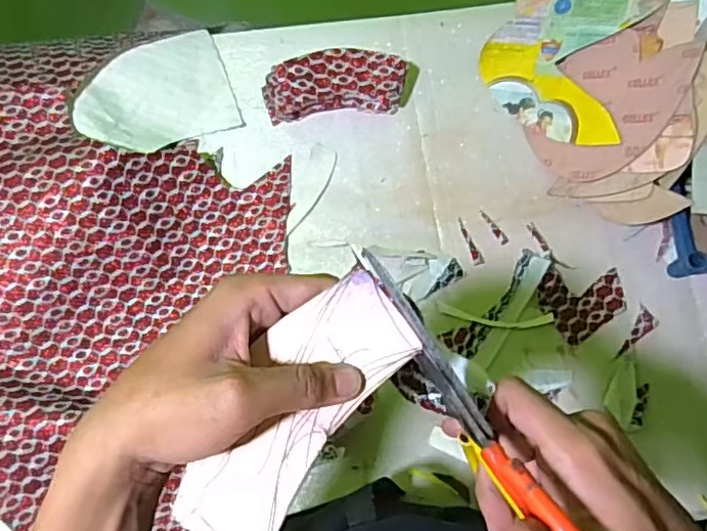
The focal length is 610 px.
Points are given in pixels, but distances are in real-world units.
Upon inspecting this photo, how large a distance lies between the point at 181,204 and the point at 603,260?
46.7cm

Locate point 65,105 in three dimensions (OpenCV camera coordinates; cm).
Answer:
(-30.7, -17.0, 63.9)

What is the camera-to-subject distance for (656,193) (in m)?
0.648

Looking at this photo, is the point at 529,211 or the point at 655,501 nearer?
the point at 655,501

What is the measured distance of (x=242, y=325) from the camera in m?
0.272

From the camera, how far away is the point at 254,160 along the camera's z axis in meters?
0.701

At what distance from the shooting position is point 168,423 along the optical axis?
24.6 cm

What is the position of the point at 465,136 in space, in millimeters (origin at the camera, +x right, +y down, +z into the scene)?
(129, -150, 724)

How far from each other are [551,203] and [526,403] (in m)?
0.448

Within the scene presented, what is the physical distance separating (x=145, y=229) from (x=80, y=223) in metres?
0.065

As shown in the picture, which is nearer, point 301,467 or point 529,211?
point 301,467

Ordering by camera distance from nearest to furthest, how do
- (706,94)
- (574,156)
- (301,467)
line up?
(301,467), (706,94), (574,156)

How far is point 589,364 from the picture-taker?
667 millimetres

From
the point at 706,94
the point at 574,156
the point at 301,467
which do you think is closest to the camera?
the point at 301,467

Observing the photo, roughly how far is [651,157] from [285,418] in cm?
52.7

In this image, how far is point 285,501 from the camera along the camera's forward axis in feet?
0.883

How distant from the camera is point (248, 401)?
0.805 ft

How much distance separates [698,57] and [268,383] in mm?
586

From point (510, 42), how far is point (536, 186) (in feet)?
0.556

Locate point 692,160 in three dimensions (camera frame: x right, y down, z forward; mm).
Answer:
(335, -104, 630)

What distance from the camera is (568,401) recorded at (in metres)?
0.660

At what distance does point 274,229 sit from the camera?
68.1cm
